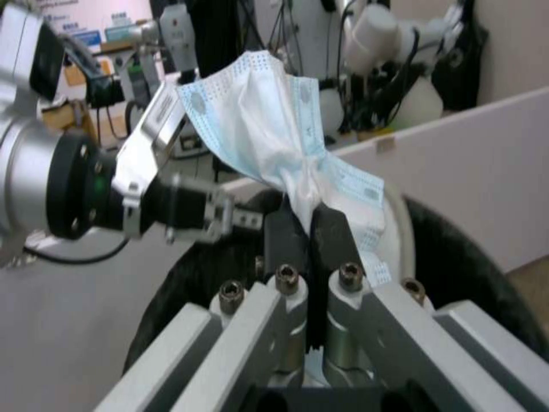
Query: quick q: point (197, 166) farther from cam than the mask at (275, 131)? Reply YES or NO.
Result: YES
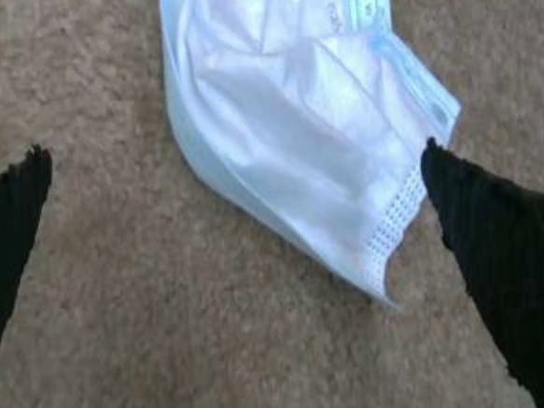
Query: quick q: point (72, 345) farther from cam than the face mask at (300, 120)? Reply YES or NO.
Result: NO
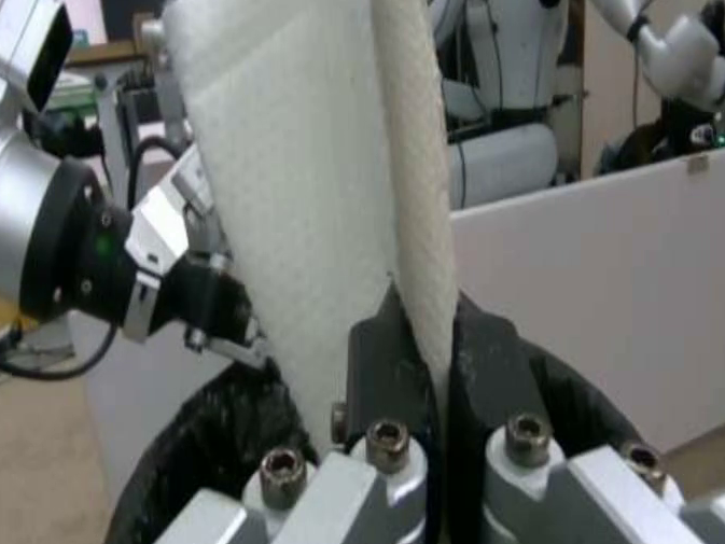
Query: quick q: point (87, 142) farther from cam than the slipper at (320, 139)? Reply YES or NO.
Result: YES
